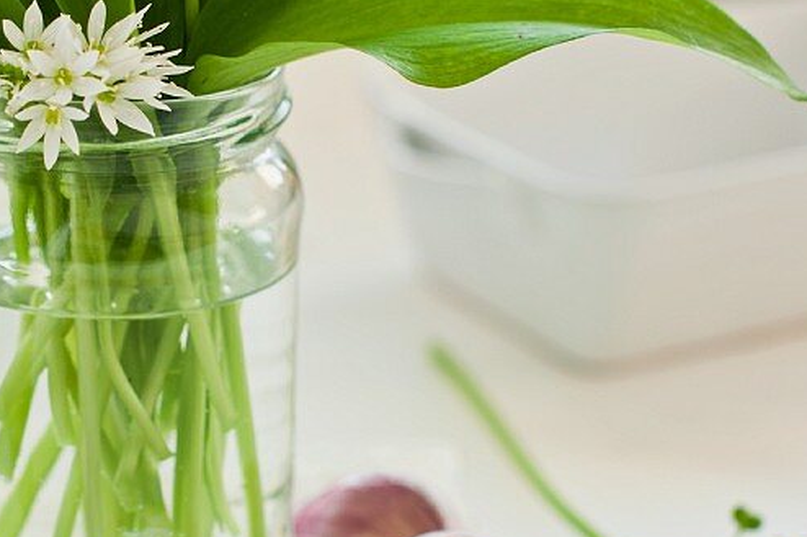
sensor-to-broad green leaf at 453,7 distance	54.3 centimetres
lens-to-glass jar at 124,381 distance	58.8 centimetres
